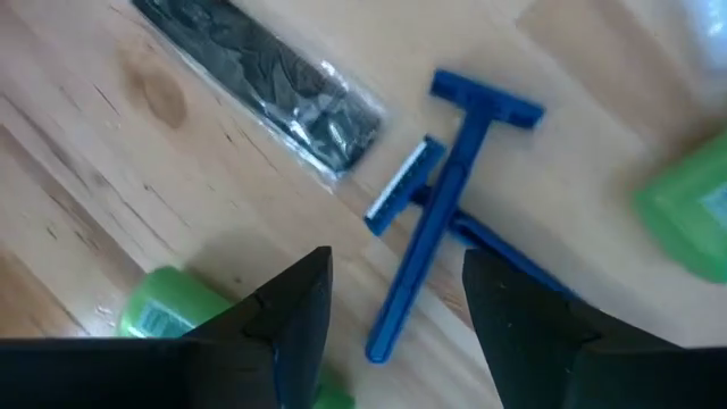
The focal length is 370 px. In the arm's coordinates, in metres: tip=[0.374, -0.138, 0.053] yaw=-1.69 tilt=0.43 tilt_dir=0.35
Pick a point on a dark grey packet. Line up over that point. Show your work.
Dark grey packet: pixel (267, 74)
Going straight down, the gripper lands at: (407, 262)
Error right in the picture ≈ -0.053 m
Error up in the picture ≈ 0.072 m
Picture right, in the arm's axes = (cos(yaw), sin(yaw)) = (cos(-1.69), sin(-1.69)) = (-0.119, -0.993)
Picture up, in the arm's axes = (-sin(yaw), cos(yaw)) = (0.993, -0.119)
Move = error right * picture right + error up * picture up = -0.053 * (-0.119, -0.993) + 0.072 * (0.993, -0.119) = (0.078, 0.044) m
Goal = tip + move = (0.374, -0.138) + (0.078, 0.044) = (0.452, -0.094) m
Distance to move = sqrt(0.078^2 + 0.044^2) = 0.090 m
Lined up to begin with (within 0.02 m)? 0.090 >= 0.02, so no
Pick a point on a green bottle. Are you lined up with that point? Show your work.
Green bottle: pixel (170, 307)
Going straight down, the gripper lands at: (407, 262)
Error right in the picture ≈ -0.087 m
Error up in the picture ≈ -0.017 m
Picture right, in the arm's axes = (cos(yaw), sin(yaw)) = (cos(-1.69), sin(-1.69)) = (-0.119, -0.993)
Picture up, in the arm's axes = (-sin(yaw), cos(yaw)) = (0.993, -0.119)
Move = error right * picture right + error up * picture up = -0.087 * (-0.119, -0.993) + (-0.017) * (0.993, -0.119) = (-0.007, 0.088) m
Goal = tip + move = (0.374, -0.138) + (-0.007, 0.088) = (0.367, -0.050) m
Distance to move = sqrt((-0.007)^2 + 0.088^2) = 0.088 m
Lined up (within 0.02 m)? 0.088 >= 0.02, so no
